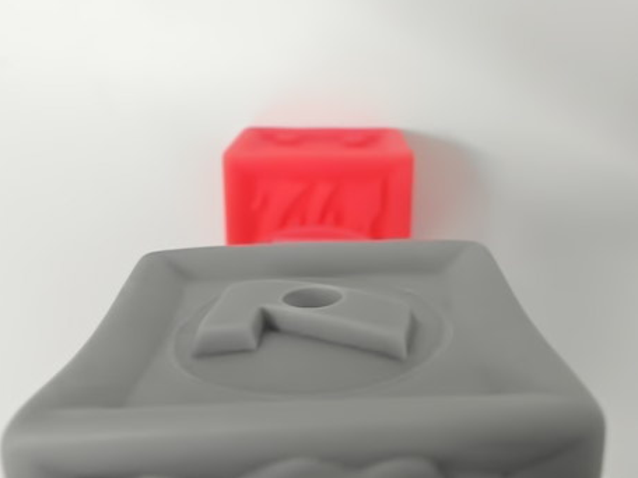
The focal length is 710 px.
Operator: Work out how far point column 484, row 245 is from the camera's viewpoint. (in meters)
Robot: 0.261 m
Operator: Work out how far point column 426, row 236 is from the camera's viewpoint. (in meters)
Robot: 0.261 m
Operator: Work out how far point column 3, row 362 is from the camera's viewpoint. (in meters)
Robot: 0.279 m
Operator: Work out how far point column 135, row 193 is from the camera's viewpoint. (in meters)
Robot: 0.260 m
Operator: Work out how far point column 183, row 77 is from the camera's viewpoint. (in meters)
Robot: 0.248 m
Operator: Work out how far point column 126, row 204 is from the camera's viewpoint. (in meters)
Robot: 0.261 m
